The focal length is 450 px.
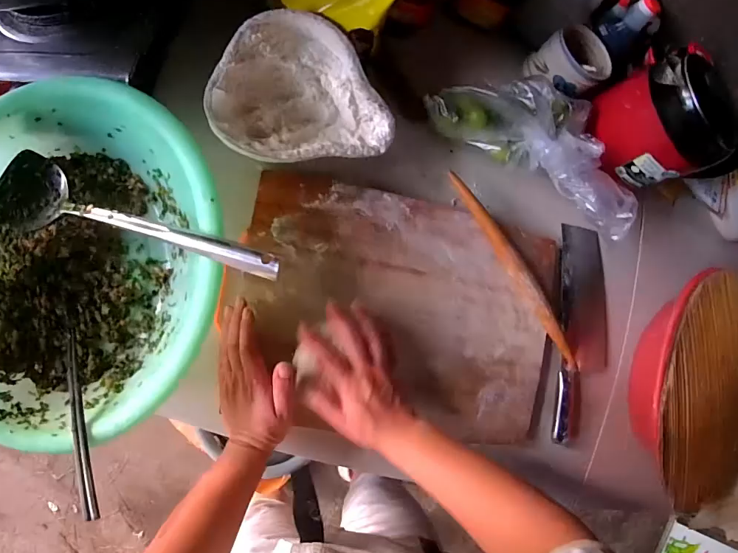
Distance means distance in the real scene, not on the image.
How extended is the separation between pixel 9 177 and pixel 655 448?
874 millimetres

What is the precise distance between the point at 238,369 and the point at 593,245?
0.54 meters

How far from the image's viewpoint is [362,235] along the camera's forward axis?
0.52 meters

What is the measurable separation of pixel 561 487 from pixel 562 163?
476 mm

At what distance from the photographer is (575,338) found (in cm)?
61.5

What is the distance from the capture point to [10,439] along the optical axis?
305mm

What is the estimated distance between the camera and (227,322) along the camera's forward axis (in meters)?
0.44

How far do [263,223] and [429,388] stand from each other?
267 mm

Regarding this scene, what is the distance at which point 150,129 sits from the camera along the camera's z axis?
0.39m

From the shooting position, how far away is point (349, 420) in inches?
16.94

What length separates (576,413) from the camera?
1.949 feet

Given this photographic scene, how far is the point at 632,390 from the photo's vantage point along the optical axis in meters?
0.63

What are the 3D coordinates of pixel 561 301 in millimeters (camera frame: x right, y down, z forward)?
(278, 31, 608)

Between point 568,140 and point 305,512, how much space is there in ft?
1.80

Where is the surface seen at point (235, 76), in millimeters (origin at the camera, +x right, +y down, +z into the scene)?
(-135, -217, 435)

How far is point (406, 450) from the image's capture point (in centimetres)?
41.7

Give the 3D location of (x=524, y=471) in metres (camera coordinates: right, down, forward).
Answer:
(0.234, 0.275, 0.587)
